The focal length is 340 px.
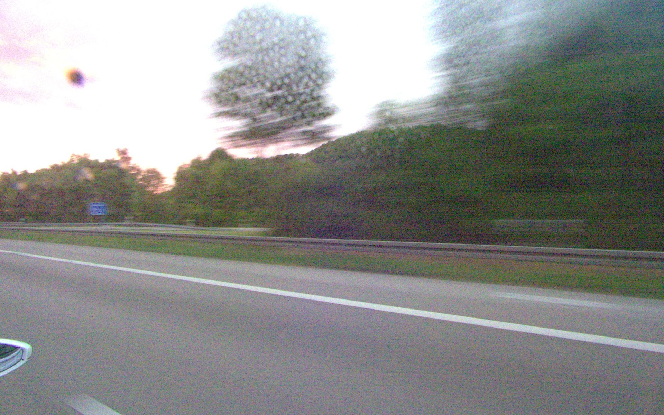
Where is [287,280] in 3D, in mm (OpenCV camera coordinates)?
(-1060, 1504, 7940)

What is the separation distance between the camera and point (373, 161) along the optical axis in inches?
544

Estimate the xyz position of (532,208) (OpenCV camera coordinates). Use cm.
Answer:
(636, -16, 1081)

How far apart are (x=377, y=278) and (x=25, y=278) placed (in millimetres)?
8639

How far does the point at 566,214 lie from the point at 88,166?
215ft

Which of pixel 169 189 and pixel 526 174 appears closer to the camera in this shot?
pixel 526 174

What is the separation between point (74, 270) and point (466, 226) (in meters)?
12.2

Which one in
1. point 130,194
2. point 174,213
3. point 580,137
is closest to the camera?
point 580,137

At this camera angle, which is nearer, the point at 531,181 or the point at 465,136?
the point at 531,181

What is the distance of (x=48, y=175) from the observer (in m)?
55.6

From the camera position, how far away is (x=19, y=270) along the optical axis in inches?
373

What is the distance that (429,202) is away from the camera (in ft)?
40.2

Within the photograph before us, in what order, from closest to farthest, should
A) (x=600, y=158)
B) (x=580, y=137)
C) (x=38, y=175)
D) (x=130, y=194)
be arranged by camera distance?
(x=580, y=137) → (x=600, y=158) → (x=130, y=194) → (x=38, y=175)

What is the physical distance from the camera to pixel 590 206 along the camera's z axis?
1042 cm

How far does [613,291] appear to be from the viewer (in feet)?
21.5

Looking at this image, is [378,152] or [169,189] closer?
[378,152]

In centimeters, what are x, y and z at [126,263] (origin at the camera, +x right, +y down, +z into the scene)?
(-655, 153, 1082)

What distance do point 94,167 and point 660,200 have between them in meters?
66.6

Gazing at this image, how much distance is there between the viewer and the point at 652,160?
9.54 meters

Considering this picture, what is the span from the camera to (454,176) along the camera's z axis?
12.1 meters

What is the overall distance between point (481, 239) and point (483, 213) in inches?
66.0

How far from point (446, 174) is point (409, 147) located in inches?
66.4

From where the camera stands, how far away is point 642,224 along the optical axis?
380 inches
